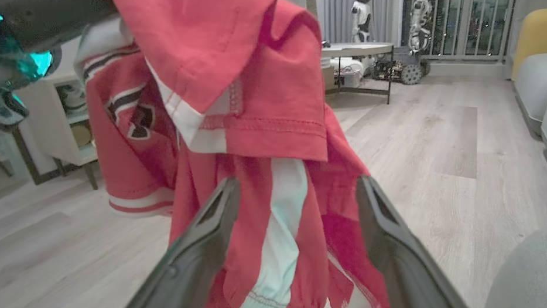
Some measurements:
> is the camera less than 500 mm away from pixel <121, 247>
Yes or no?
No.
> Distance from camera to pixel <445, 207>: does it exceed 2000 mm? Yes or no?
No.
> How far from the camera would you say pixel <477, 109> is? Answer in millimetres.
Roughly 1949 mm.
> If I'm looking through this camera, how far away is pixel <373, 83>? Answer in millimetres.
Roughly 3042 mm.
